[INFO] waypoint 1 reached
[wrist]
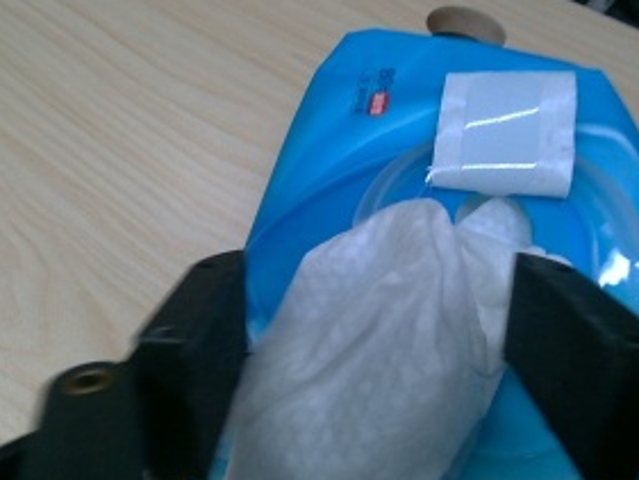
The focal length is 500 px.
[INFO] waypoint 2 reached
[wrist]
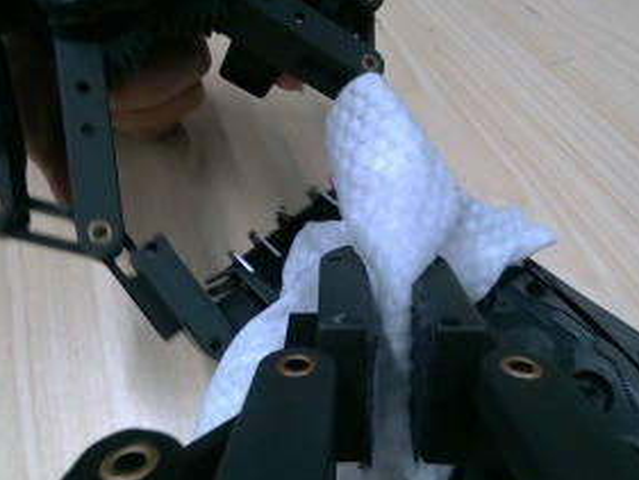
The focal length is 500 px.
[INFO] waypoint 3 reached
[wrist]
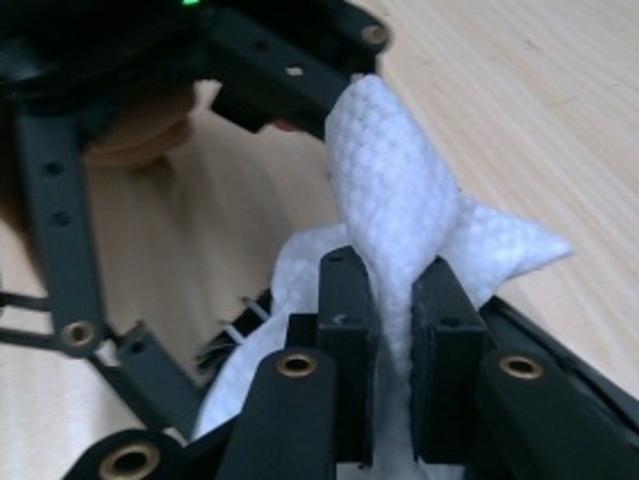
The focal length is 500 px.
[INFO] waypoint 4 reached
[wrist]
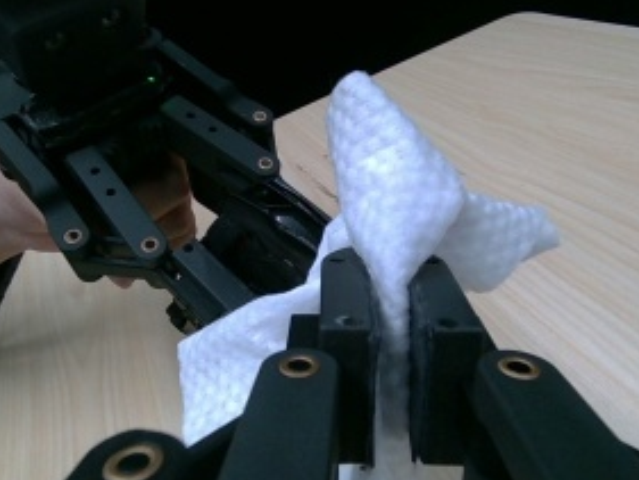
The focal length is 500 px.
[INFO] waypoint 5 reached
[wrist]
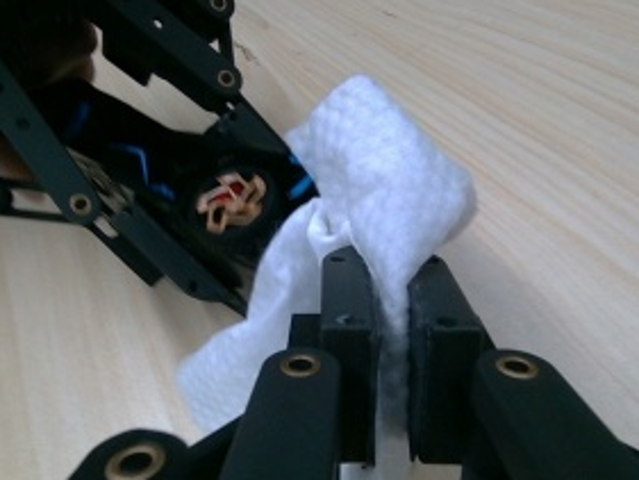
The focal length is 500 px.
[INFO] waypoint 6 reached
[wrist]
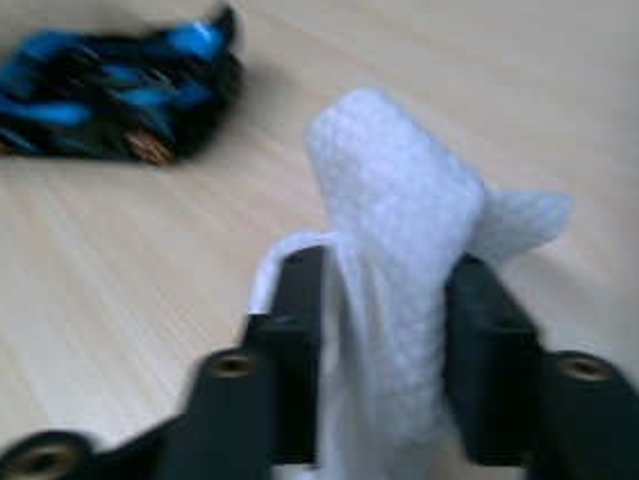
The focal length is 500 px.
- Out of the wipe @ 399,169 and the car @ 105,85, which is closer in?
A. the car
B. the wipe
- B.
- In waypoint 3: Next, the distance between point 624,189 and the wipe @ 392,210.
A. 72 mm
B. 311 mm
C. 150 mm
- C.
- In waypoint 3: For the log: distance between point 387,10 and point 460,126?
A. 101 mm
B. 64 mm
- A.
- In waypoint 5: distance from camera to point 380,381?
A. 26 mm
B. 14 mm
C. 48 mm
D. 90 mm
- D.
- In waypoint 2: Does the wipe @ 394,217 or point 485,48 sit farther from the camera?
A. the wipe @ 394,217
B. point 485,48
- B.
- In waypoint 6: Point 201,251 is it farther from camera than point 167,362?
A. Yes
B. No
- A.
